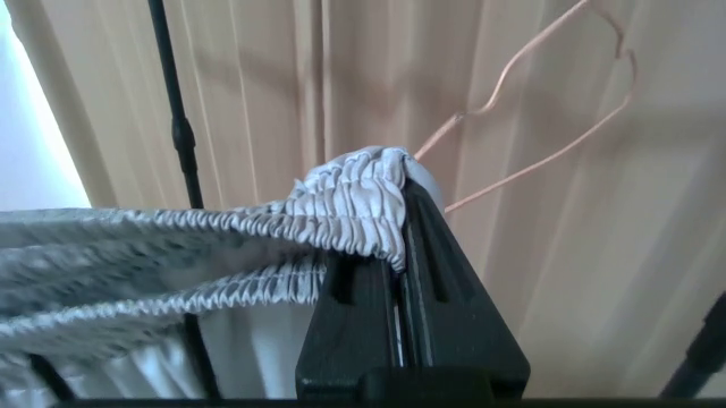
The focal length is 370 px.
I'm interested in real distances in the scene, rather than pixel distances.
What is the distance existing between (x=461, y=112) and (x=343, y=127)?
0.226m

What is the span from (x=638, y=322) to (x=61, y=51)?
148.6 cm

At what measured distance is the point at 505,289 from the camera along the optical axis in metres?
0.754

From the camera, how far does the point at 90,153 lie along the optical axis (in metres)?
1.154

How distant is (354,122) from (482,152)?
24.3 cm

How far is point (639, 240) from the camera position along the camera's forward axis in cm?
60.2

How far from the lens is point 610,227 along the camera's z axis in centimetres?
61.1

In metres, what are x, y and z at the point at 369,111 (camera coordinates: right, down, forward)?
(0.011, -0.176, 0.687)

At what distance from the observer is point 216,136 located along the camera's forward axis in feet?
2.932

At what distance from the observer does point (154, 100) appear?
0.916 m

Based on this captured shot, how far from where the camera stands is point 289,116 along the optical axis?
0.767 meters

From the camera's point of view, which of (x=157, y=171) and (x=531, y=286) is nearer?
(x=531, y=286)

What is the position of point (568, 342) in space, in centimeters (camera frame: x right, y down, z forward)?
(41.9, 27.9, 75.0)

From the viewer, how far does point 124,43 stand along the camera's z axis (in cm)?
85.8

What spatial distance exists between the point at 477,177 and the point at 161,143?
2.706ft

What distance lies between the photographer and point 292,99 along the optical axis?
0.745 meters

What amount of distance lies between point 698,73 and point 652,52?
0.060 metres

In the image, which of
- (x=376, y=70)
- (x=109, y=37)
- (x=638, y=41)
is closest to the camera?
(x=638, y=41)

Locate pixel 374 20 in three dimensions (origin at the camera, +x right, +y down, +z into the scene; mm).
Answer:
(18, -306, 605)

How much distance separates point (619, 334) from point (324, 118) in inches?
27.70

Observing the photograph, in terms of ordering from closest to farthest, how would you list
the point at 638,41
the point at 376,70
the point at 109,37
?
the point at 638,41 → the point at 376,70 → the point at 109,37

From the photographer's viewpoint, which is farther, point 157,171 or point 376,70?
point 157,171

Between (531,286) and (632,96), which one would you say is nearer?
(632,96)
